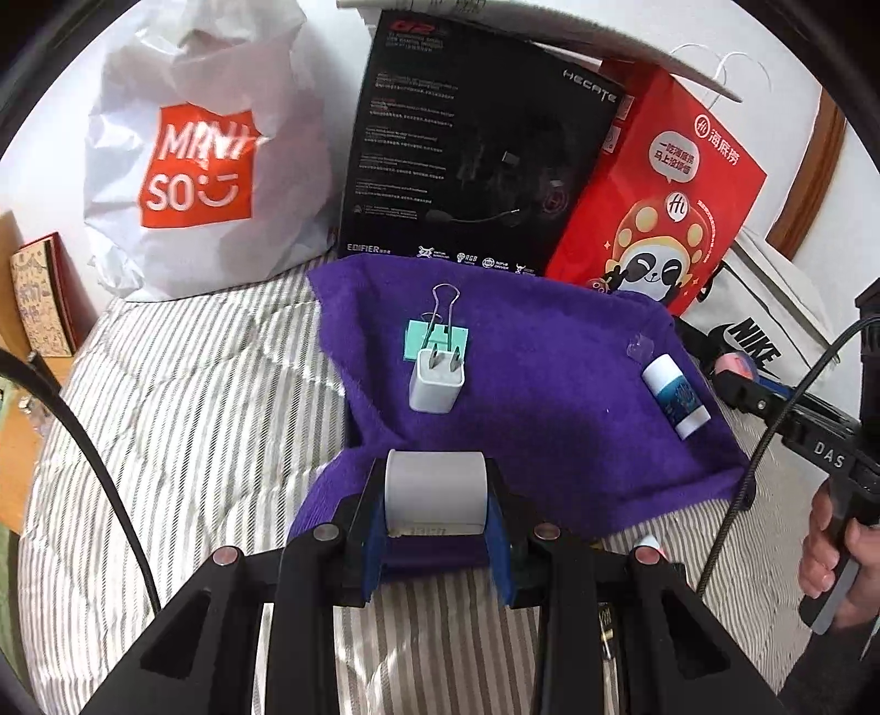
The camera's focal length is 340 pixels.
Query: the white paper roll at 435,493, width
Tell me briefly.
Result: Close to 0.030 meters.
Query: Of the two, the red bag and the white paper roll at 435,493, which one is farther back? Answer in a sentence.
Result: The red bag is further away.
Query: What is the distance between the camera and the dark box? Tell me briefly.
Result: About 0.213 meters.
